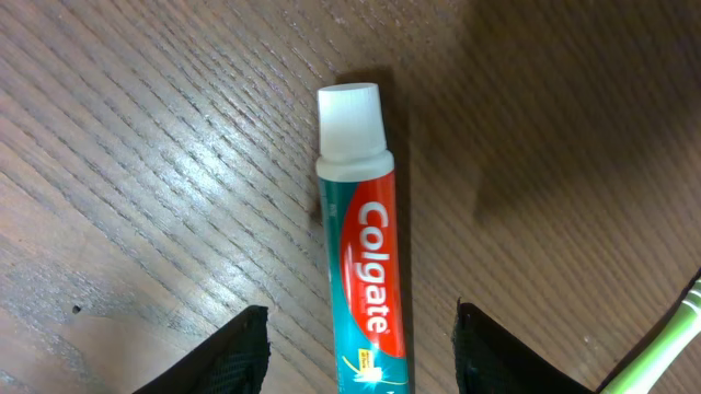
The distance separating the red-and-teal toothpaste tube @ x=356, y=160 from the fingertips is 0.044m.
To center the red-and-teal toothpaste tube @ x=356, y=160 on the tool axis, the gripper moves 0.002m to the right and 0.039m up.
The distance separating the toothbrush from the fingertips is 0.129m.
